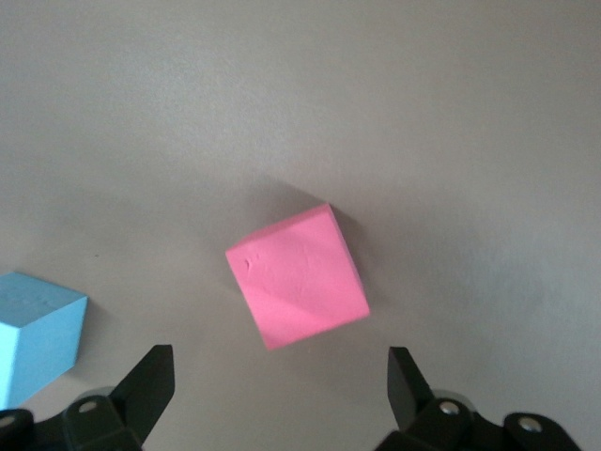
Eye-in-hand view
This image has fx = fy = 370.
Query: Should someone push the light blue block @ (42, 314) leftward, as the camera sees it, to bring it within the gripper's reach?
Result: no
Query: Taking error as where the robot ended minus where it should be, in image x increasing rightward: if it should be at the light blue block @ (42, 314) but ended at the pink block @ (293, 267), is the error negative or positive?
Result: positive
